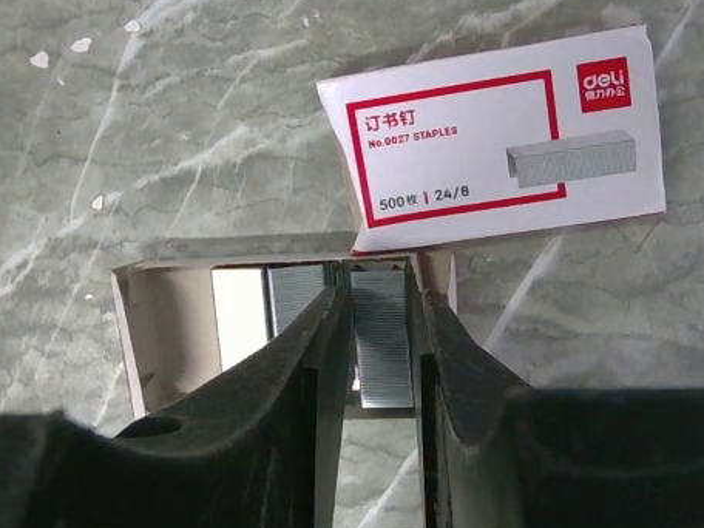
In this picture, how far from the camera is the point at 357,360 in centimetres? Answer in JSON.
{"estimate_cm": 16.5}
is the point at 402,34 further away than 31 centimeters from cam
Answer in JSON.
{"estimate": false}
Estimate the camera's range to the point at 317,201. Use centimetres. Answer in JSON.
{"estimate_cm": 15.8}
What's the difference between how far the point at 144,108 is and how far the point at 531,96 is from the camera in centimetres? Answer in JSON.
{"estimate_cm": 2.5}
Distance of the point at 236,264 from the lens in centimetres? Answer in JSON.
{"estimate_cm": 16.3}
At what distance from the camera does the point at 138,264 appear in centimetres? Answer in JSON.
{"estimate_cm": 16.7}
